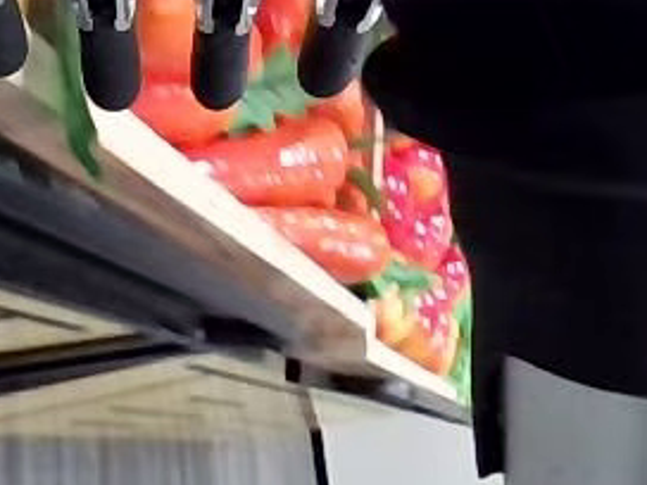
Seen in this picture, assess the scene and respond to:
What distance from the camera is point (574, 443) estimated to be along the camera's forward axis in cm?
8.0

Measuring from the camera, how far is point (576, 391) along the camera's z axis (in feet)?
0.247

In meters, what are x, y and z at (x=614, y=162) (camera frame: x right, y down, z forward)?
(0.022, -0.006, 0.057)

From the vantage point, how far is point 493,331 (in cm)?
7.9

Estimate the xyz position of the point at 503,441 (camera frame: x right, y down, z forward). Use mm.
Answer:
(20, 23, 87)

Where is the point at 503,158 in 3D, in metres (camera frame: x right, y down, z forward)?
(0.015, -0.007, 0.062)

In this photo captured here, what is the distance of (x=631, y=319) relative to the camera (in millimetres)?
67

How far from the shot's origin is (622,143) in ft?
0.182

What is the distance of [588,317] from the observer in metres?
0.069

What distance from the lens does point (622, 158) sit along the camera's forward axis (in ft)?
0.184

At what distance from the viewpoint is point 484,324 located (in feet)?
0.265

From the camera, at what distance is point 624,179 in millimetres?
57
